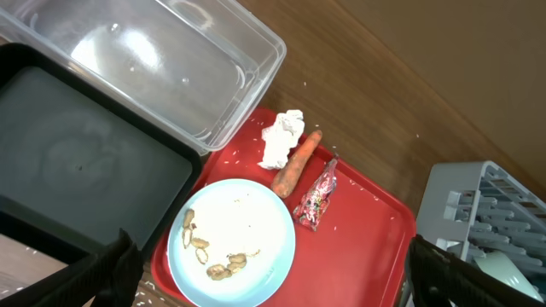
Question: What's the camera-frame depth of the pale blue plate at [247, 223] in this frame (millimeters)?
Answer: It's 419 mm away.

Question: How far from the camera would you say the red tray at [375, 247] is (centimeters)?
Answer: The red tray at [375, 247] sits about 50.4 cm away.

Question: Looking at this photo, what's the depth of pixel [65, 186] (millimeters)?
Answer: Roughly 345 mm.

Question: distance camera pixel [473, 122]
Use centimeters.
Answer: Around 66.1 cm.

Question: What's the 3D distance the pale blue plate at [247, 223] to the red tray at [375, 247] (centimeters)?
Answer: Straight line: 25.0 cm.

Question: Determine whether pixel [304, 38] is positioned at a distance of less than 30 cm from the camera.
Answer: No

